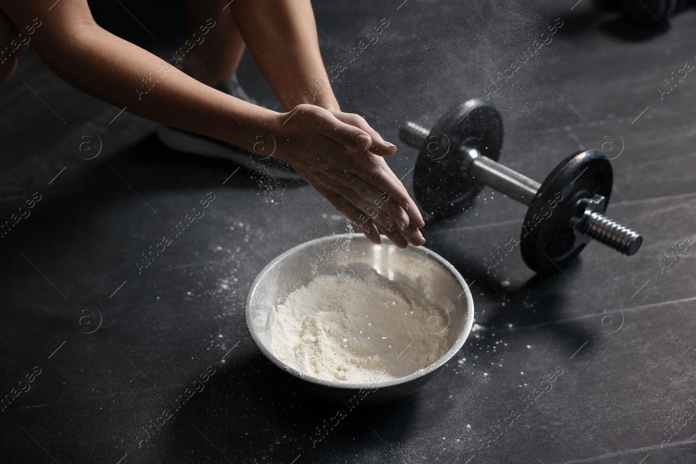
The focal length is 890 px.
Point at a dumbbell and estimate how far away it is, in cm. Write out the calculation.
Pixel: (547, 201)
Edges: (399, 131), (639, 245)
Size in the image = sqrt((639 - 399)^2 + (245 - 131)^2) = 266 px
Physical size ≈ 30.4 cm
Distance = focal length * physical size / size in the image = 890 * 30.4 / 266 = 101.7 cm
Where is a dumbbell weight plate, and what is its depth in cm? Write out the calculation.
Pixel: (560, 209)
Edges: (531, 268), (595, 149)
Size in the image = sqrt((595 - 531)^2 + (268 - 149)^2) = 135 px
Physical size ≈ 15.1 cm
Distance = focal length * physical size / size in the image = 890 * 15.1 / 135 = 99.5 cm
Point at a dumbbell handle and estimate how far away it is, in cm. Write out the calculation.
Pixel: (528, 192)
Edges: (401, 127), (639, 246)
Size in the image = sqrt((639 - 401)^2 + (246 - 127)^2) = 266 px
Physical size ≈ 30.1 cm
Distance = focal length * physical size / size in the image = 890 * 30.1 / 266 = 100.7 cm
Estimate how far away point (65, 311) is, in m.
1.011
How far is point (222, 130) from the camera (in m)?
0.866
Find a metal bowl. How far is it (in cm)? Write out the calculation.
Pixel: (360, 258)
Edges: (248, 298), (473, 307)
Size in the image = sqrt((473 - 248)^2 + (307 - 298)^2) = 225 px
Physical size ≈ 23.7 cm
Distance = focal length * physical size / size in the image = 890 * 23.7 / 225 = 93.7 cm
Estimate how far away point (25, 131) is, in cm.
135.7
